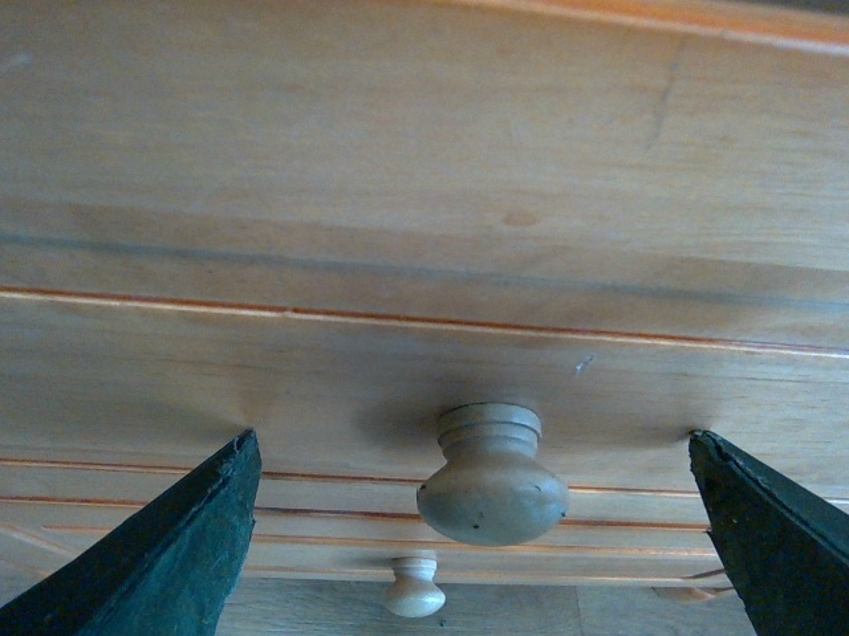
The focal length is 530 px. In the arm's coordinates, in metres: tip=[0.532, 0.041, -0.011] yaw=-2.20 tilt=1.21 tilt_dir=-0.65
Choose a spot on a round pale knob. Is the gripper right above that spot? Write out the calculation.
Round pale knob: at (414, 596)
Where the gripper would land: (466, 443)
Offset right in the image ≈ 0.001 m
Offset up in the image ≈ 0.004 m
Image right, in the arm's axes = (cos(yaw), sin(yaw)) = (cos(-2.20), sin(-2.20)) = (-0.589, -0.808)
Image up, in the arm's axes = (-sin(yaw), cos(yaw)) = (0.808, -0.589)
Move = offset right * image right + offset up * image up = 0.001 * (-0.589, -0.808) + 0.004 * (0.808, -0.589) = (0.003, -0.003) m
Target = tip + move = (0.532, 0.041) + (0.003, -0.003) = (0.535, 0.038) m
Distance to move = sqrt(0.003^2 + (-0.003)^2) = 0.004 m
Lined up (within 0.02 m)? 0.004 < 0.02, so yes
